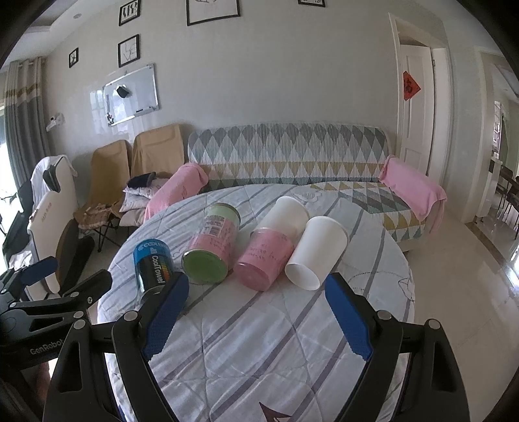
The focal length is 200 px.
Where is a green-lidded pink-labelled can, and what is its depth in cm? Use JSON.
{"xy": [206, 258], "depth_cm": 25.0}
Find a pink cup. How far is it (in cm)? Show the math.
Pixel: (269, 251)
Endpoints: (248, 287), (278, 232)
Apparent span = √((278 − 248)² + (287 − 232)²) = 63 px
Physical span ≈ 8.6 cm
Distance from the camera = focal length × physical span / apparent span = 200 × 8.6 / 63 = 27.3 cm
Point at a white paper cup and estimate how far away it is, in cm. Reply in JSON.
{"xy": [323, 242], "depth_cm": 24.8}
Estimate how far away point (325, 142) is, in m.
1.30
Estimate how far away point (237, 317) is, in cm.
22.6
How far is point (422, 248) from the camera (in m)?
1.18
